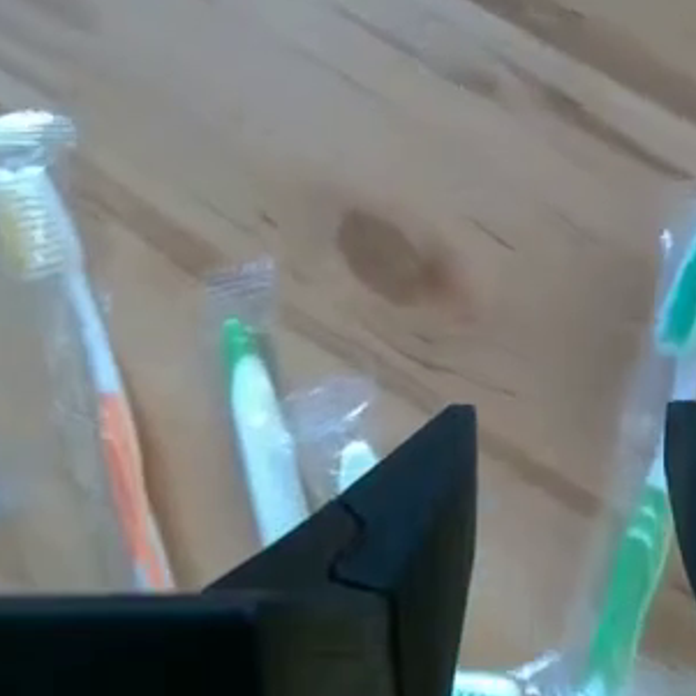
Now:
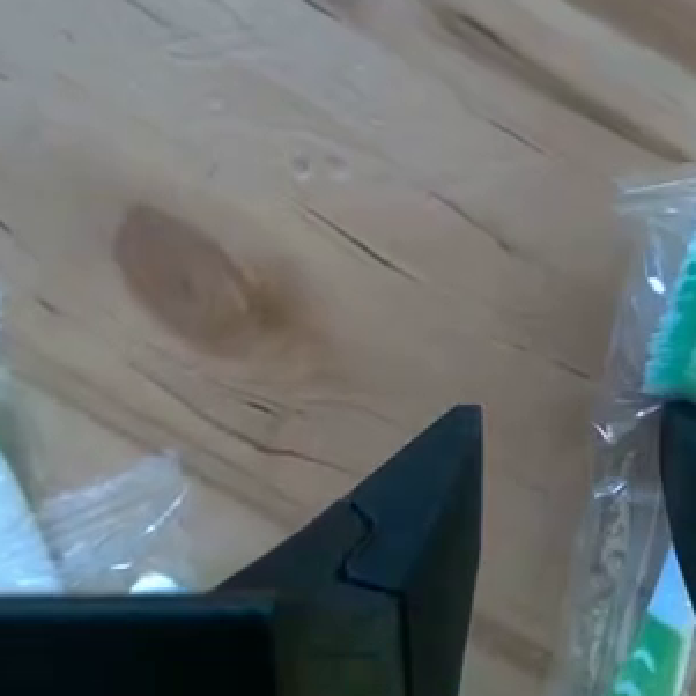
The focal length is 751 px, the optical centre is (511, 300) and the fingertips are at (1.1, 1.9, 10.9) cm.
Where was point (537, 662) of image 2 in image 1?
[585, 505]
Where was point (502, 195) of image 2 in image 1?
[582, 203]
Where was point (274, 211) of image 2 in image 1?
[436, 213]
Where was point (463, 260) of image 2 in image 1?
[556, 243]
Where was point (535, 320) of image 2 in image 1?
[601, 281]
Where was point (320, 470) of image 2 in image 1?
[458, 380]
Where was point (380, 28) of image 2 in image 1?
[506, 103]
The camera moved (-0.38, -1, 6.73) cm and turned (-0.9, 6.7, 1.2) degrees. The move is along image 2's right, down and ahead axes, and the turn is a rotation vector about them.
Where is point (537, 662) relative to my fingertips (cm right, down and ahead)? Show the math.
Match in image 1: (585, 505)
Lens distortion: small
With the camera's turn undone = (585, 505) rotated by (0.9, -6.7, -1.2) degrees = (501, 491)
Parallax in y = 491 - 662 = -171 px
Pixels from centre = 491 - 300 = 191 px
Depth = (focal length × move down - pixels from centre × move ahead) / parallax = (751 × (-1) - 191 × 6.73) / (-171) = (-751 - 1285.43) / (-171) = -2036.43 / (-171) = 11.9 cm
Right of the camera = (x - centre x) × depth / focal length = (537 - 511) × 11.9 / 751 = 0.4 cm
Down from the camera = (y - centre y) × depth / focal length = (662 - 300) × 11.9 / 751 = 5.7 cm
From the fingertips = (right, down, depth) - fingertips = (0.4, 5.7, 11.9) - (1.1, 1.9, 10.9) = (-0.7, 3.8, 1.0) cm
Between the fingers? no
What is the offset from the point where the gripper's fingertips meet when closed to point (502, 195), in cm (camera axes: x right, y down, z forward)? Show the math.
Match in image 1: (582, 203)
Lens distortion: small, but the parallax is too slight for a reliable depth
Estimated depth ≈ 11.1 cm
Right of the camera = (x - centre x) × depth / focal length = (502 - 511) × 11.1 / 751 = -0.1 cm
Down from the camera = (y - centre y) × depth / focal length = (195 - 300) × 11.1 / 751 = -1.6 cm
From the fingertips = (right, down, depth) - fingertips = (-0.1, -1.6, 11.1) - (1.1, 1.9, 10.9) = (-1.2, -3.5, 0.2) cm
Between the fingers? no
